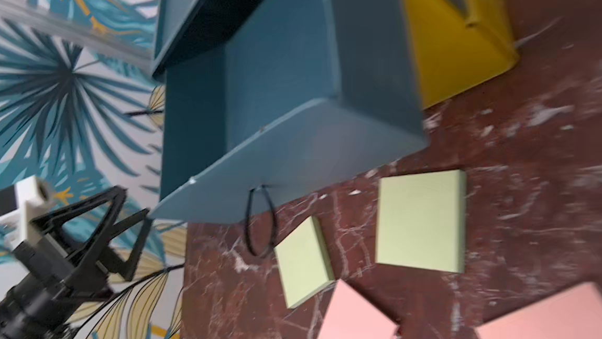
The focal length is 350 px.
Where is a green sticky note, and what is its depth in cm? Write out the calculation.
Location: (419, 218)
Edges: (377, 219), (463, 221)
Span in pixels = √((463 - 377)² + (221 - 219)²) = 86 px
Physical span ≈ 7.9 cm
Distance from the camera = focal length × physical span / span in pixels = 350 × 7.9 / 86 = 32.2 cm
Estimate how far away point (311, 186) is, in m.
0.203
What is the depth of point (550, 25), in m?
0.261
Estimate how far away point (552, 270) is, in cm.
23.6
